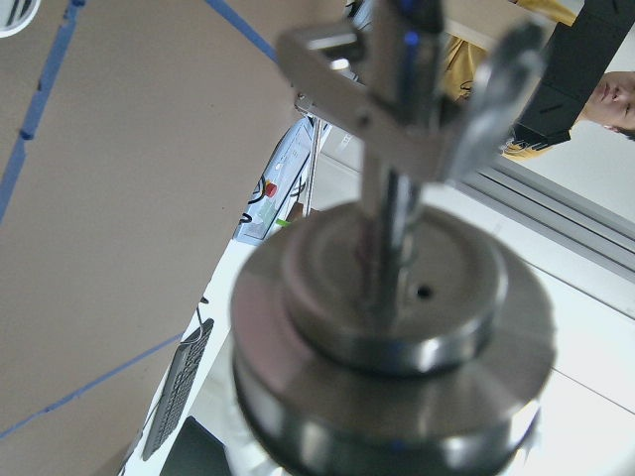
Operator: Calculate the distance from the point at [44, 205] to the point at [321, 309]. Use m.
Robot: ~0.266 m
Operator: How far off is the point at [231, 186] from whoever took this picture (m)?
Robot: ~0.570 m
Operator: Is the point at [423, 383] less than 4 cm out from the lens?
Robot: no
